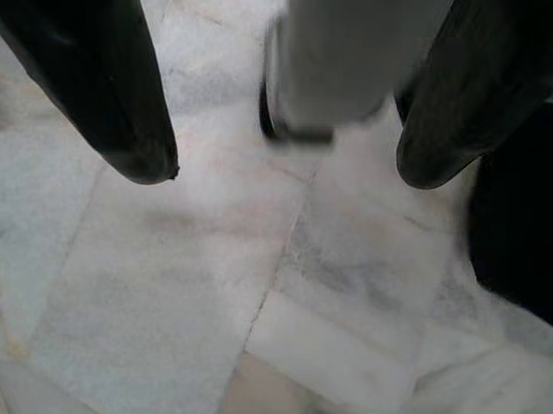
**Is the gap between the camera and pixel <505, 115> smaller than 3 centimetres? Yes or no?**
no

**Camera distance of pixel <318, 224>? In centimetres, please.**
60.7 centimetres

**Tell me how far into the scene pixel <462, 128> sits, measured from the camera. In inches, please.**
2.8 inches

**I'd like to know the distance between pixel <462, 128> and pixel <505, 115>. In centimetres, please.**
0.8 centimetres

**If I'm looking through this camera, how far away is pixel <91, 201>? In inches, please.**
23.0 inches

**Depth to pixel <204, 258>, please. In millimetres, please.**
598 millimetres

